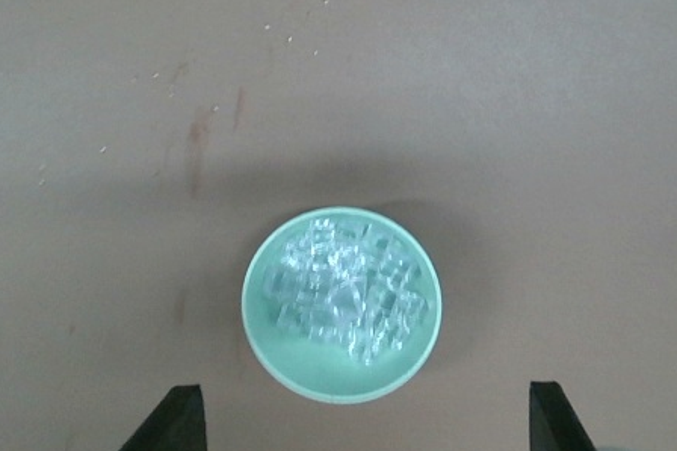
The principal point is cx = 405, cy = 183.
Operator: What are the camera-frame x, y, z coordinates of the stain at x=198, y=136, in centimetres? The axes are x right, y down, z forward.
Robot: -15.3, -3.5, 43.3
